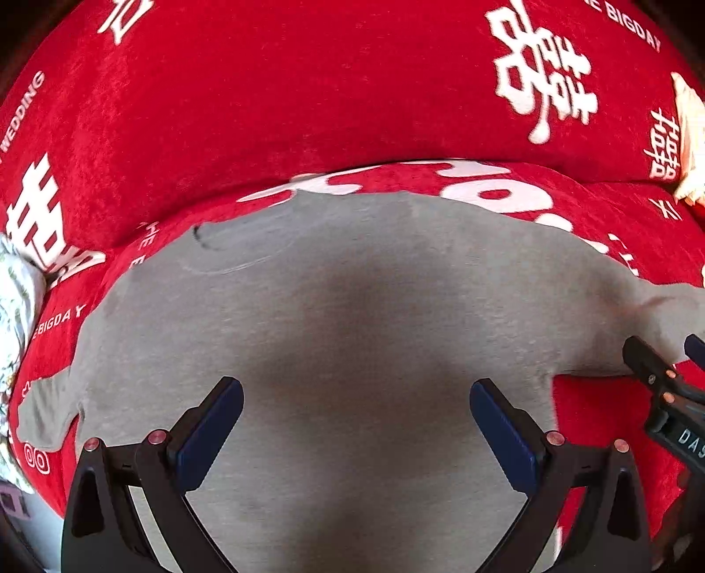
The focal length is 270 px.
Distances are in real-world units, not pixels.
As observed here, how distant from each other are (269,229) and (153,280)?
0.476 ft

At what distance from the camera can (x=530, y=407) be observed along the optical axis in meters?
0.124

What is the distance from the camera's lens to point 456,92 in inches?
7.77

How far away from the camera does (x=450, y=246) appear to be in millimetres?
200

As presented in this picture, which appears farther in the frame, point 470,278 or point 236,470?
point 470,278

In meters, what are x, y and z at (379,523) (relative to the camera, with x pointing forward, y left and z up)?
(0.111, -0.013, -0.121)

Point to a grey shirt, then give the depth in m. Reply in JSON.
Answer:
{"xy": [353, 309], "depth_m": 0.182}

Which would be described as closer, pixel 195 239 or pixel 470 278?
pixel 470 278

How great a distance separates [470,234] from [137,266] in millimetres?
368

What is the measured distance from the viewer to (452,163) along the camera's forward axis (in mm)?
298

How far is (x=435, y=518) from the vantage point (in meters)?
0.108

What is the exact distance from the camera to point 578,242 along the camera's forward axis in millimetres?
189

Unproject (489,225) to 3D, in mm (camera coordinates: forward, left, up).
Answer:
(210, -117, 65)

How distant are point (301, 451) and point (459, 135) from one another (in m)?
0.325

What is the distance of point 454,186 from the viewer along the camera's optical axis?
0.861 feet

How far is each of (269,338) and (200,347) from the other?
0.202ft

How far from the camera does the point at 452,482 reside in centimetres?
11.7

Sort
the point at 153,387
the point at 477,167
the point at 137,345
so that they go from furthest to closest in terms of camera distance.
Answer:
the point at 477,167, the point at 137,345, the point at 153,387

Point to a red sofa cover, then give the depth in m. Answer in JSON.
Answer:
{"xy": [265, 110], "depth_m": 0.204}
